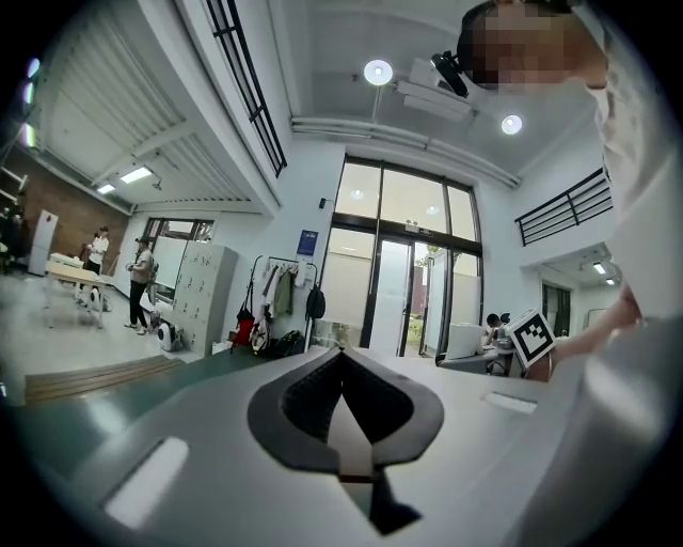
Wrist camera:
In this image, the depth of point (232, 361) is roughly 164.5 cm.
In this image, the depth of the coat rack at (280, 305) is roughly 205.9 cm.
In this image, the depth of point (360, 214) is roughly 313.3 cm.
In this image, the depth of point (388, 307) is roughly 283.8 cm.
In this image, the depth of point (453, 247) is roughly 298.3 cm.
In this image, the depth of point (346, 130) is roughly 290.2 cm.
